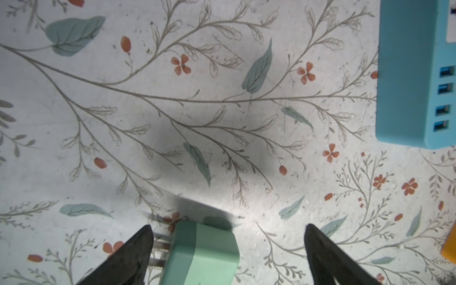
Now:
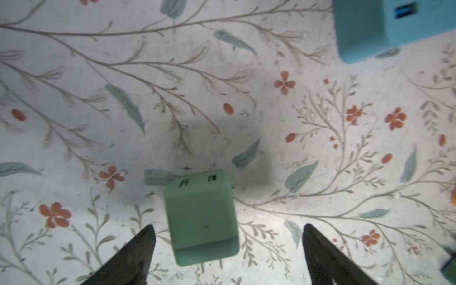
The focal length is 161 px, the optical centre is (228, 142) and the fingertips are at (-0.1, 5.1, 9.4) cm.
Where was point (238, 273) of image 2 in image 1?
out of view
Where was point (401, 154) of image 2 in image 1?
[410, 214]
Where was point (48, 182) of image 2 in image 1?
[115, 223]
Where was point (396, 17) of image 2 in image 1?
[434, 129]
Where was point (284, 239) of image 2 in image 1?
[309, 279]
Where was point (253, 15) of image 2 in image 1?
[315, 97]
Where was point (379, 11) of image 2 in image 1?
[423, 123]
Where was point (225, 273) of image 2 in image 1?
out of view
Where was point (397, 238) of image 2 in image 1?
[397, 281]
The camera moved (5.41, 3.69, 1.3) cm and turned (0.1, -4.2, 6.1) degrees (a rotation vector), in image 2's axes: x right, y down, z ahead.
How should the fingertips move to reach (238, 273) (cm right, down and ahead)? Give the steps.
In image 1: out of view, so can't triangulate
Depth: about 13.2 cm
Right of the camera: about 0.9 cm
Down from the camera: about 10.1 cm
From the fingertips = (right, down, depth) - fingertips = (0.9, 10.1, 13.2) - (-0.1, 5.1, 9.4) = (1.0, 5.0, 3.8) cm
If I closed now, would that point be between the fingertips? no
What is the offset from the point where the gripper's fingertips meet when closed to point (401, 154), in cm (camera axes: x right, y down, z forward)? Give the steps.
In image 1: (410, 214)
Lens distortion: small
Corrected for the turn = (410, 214) rotated by (-0.1, 4.2, -6.1) degrees = (447, 199)
Disparity in x = 447 - 401 = 46 px
Pixels from centre = 447 - 228 = 219 px
Depth = (focal length * move right - pixels from centre * move ahead) / disparity = (161 * 5.41 - 219 * 1.3) / 46 = (871.01 - 284.7) / 46 = 586.31 / 46 = 12.7 cm
Right of the camera: about 13.8 cm
Down from the camera: about 0.9 cm
From the fingertips = (right, down, depth) - fingertips = (13.8, 0.9, 12.7) - (-0.1, 5.1, 9.4) = (13.9, -4.2, 3.3) cm
If I closed now, would that point be between the fingertips? no
